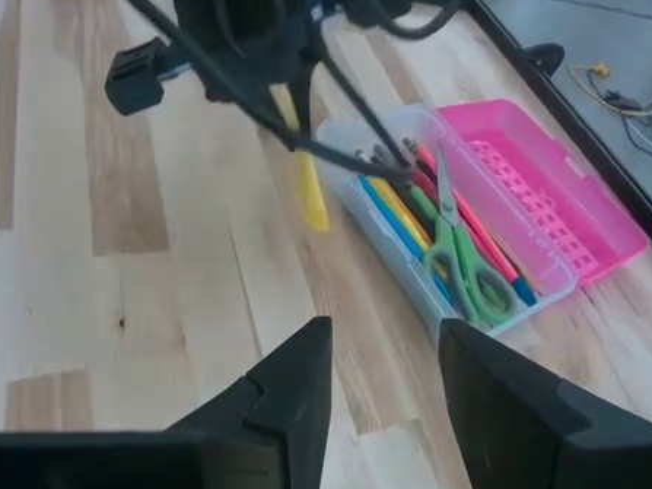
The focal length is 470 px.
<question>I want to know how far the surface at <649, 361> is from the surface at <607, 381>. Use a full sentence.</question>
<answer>In the real scene, the surface at <649, 361> and the surface at <607, 381> are separated by 2.4 inches, point to point.</answer>
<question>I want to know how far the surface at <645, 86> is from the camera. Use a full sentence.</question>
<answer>In this image, the depth of the surface at <645, 86> is roughly 120.5 inches.</answer>
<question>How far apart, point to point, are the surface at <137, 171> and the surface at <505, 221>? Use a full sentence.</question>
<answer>Measured point to point, the surface at <137, 171> and the surface at <505, 221> are 11.7 inches apart.</answer>
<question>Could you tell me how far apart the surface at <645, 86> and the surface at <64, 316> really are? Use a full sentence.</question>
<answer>The vector from the surface at <645, 86> to the surface at <64, 316> has a length of 147.5 inches.</answer>
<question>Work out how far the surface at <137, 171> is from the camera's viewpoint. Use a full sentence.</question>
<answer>The range from the camera to the surface at <137, 171> is 13.9 inches.</answer>
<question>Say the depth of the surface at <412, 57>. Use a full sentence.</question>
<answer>The camera is separated from the surface at <412, 57> by 23.0 inches.</answer>
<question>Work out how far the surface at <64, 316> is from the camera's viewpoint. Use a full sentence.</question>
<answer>The range from the camera to the surface at <64, 316> is 10.8 inches.</answer>
